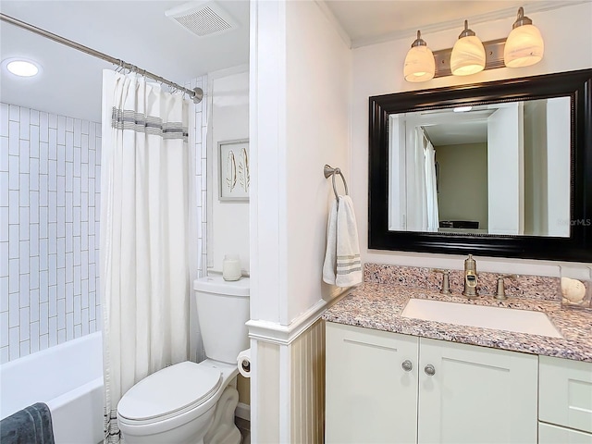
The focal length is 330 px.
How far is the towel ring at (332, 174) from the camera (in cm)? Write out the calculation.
Opposite edges: (330, 165), (345, 194)
Actual size: about 15.3 cm
Size in pixels = sqrt((345 - 330)^2 + (194 - 165)^2) = 33 px
Distance from the camera = focal length * actual size / size in pixels = 330 * 15.3 / 33 = 153.0 cm
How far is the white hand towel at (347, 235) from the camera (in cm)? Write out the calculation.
Opposite edges: (348, 195), (348, 287)
Actual size: about 40.7 cm
Size in pixels = 287 - 195 = 92 px
Distance from the camera = focal length * actual size / size in pixels = 330 * 40.7 / 92 = 146.0 cm
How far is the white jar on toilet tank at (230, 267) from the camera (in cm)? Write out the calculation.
Opposite edges: (232, 254), (232, 281)
Actual size: about 15.8 cm
Size in pixels = 281 - 254 = 27 px
Distance from the camera = focal length * actual size / size in pixels = 330 * 15.8 / 27 = 193.1 cm
